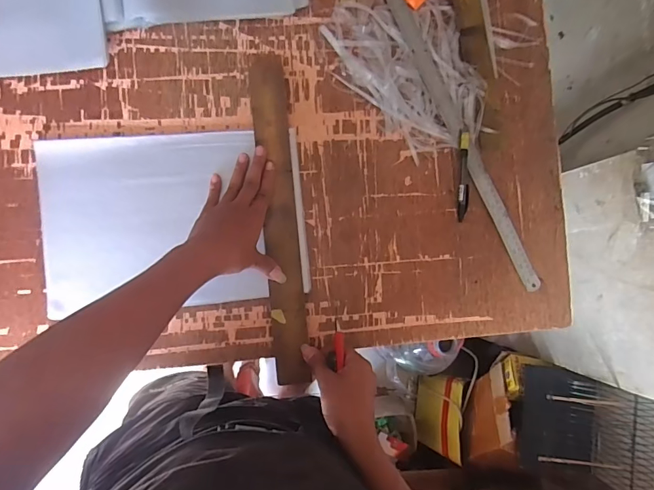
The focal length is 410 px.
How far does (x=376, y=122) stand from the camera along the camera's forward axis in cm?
59.4

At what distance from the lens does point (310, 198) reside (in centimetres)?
57.7

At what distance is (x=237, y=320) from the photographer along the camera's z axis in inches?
21.95

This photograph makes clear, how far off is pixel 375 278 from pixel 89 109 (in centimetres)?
45.3

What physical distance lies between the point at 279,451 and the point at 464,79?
54.9 cm

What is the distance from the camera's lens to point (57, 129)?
0.537m

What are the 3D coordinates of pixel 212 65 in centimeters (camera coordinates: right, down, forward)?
(-16.1, -25.2, 57.0)

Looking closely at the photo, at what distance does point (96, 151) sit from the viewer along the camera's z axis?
21.19 inches

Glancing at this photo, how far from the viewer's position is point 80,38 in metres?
0.537

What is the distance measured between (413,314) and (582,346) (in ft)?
1.694

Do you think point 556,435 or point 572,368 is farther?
point 572,368

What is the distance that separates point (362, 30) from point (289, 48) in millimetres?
106

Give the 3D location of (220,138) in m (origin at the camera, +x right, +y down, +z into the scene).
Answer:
(-0.147, -0.147, 0.560)

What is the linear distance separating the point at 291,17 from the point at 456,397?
105.0 centimetres

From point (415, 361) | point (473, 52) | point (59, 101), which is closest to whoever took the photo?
point (59, 101)

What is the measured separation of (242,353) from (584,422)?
0.699 meters

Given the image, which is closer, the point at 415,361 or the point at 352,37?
the point at 352,37

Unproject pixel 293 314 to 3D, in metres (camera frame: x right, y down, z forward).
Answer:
(-0.045, 0.095, 0.558)

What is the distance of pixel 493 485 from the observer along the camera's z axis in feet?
3.588

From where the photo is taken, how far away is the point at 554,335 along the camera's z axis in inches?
37.58

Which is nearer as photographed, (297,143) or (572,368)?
(297,143)

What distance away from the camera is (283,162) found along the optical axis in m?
0.567

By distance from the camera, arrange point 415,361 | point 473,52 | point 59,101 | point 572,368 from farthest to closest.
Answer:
point 415,361, point 572,368, point 473,52, point 59,101
